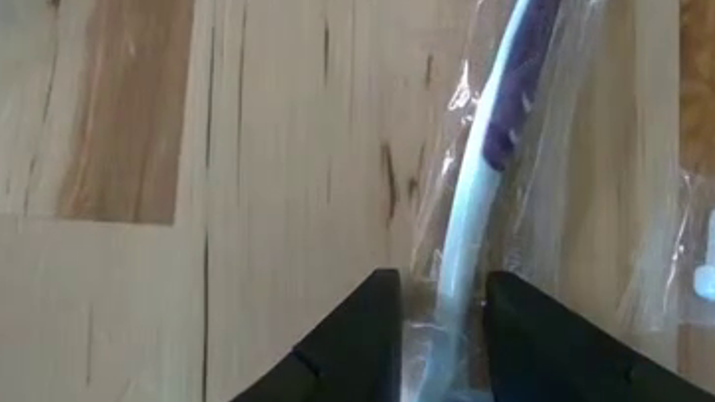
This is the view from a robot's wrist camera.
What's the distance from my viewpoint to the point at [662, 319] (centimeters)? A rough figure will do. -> 10 centimeters
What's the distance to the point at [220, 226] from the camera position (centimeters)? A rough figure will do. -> 10 centimeters
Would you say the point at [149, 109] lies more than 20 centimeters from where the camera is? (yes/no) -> no
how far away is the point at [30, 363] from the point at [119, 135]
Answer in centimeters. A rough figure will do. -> 4 centimeters
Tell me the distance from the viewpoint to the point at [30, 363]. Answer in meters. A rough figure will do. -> 0.10 meters
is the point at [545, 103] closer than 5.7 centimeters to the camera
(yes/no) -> no
